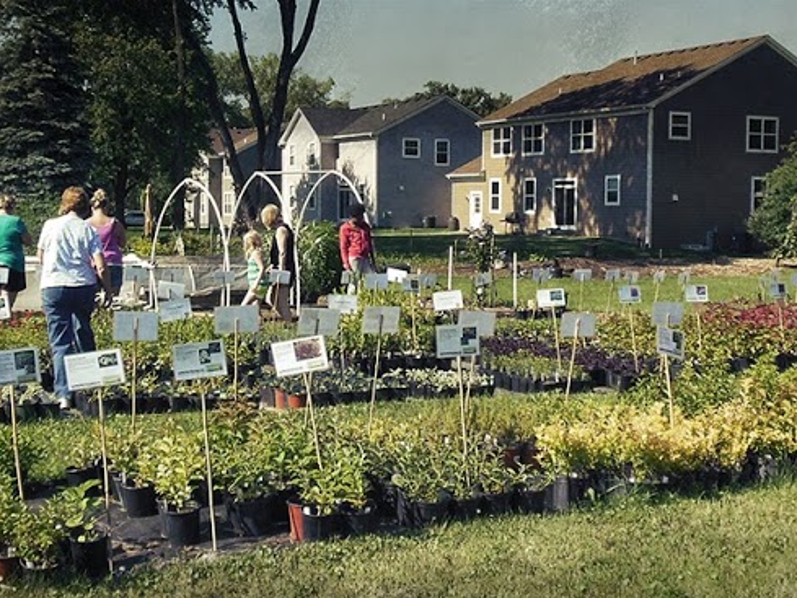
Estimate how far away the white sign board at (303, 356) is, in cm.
620.7
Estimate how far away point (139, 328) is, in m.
6.92
